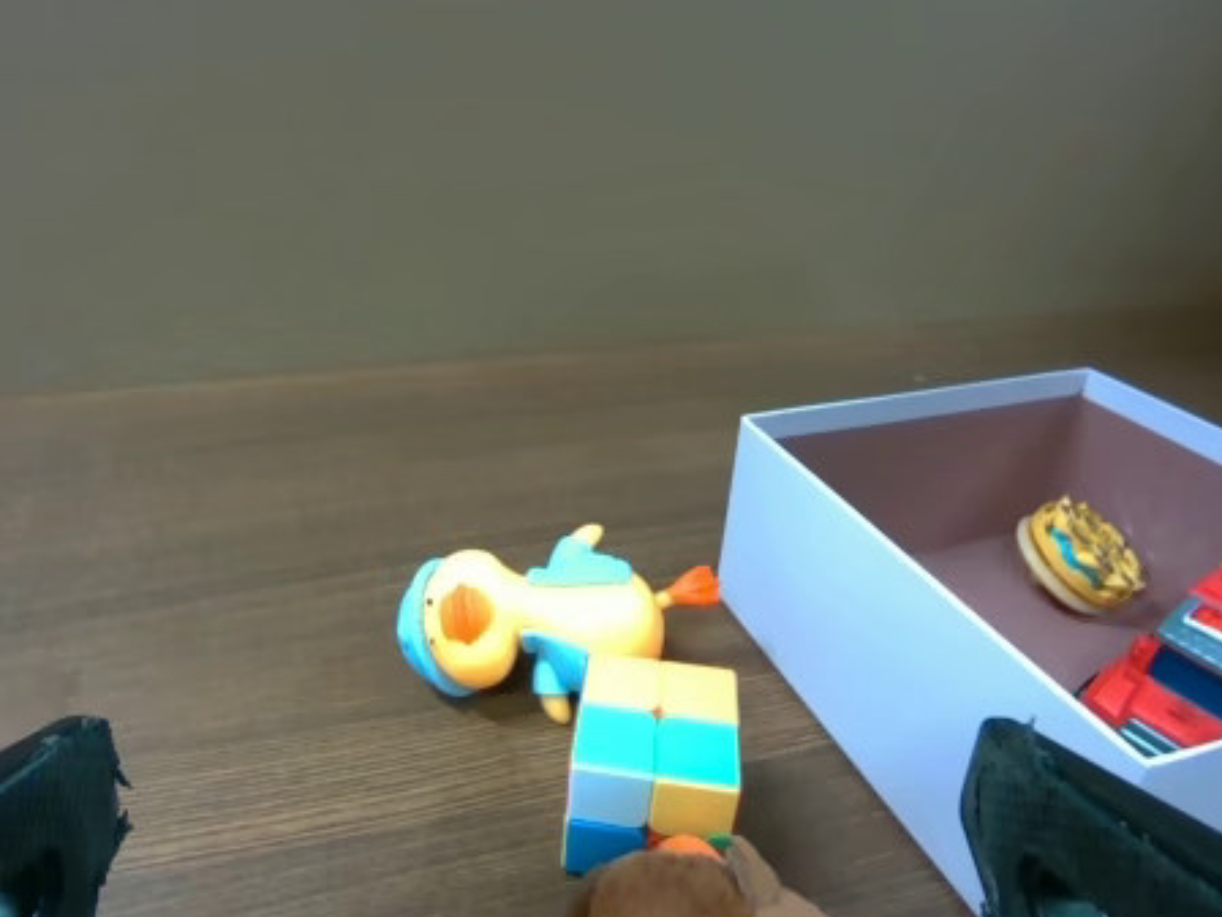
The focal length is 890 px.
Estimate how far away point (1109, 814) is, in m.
0.072
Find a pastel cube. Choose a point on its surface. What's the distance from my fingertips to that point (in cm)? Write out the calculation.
Where the fingertips would meet: pixel (537, 761), depth ≈ 9.5 cm
Pastel cube: pixel (698, 689), depth ≈ 28.4 cm
Forward = object depth − fingertip depth = 28.4 − 9.5 = 18.9 cm
Right of the fingertips ≈ 4.9 cm
Down from the fingertips ≈ 4.4 cm
Straight-line distance = √(forward² + right² + down²) = √(18.9² + 4.9² + 4.4²) = 20.0 cm
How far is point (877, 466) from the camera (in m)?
0.394
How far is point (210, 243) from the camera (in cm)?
56.0
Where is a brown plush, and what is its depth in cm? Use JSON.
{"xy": [657, 893], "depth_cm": 20.7}
